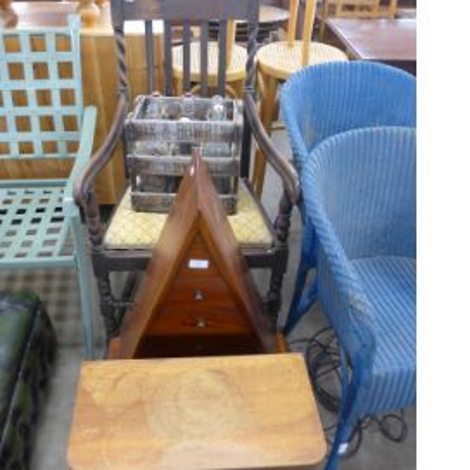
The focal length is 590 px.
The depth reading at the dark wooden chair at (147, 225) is 1.6 meters.
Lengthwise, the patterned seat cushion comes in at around 0.4 meters.
